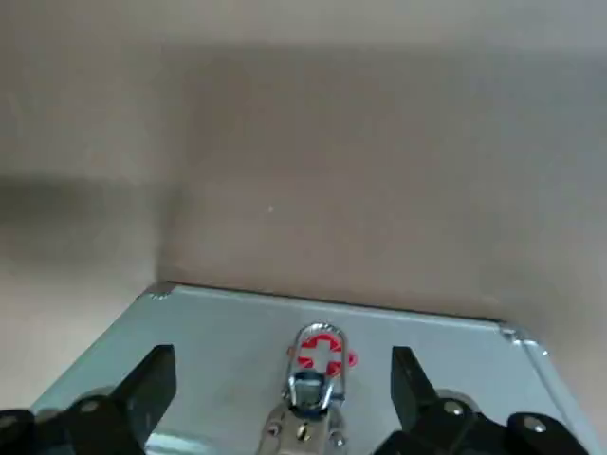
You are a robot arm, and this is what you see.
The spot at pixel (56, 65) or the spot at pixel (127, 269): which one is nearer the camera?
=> I'd say the spot at pixel (56, 65).
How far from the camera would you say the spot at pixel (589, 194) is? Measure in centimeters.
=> I'd say 19.2 cm.
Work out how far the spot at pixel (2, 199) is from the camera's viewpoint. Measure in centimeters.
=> It's 24.7 cm away.
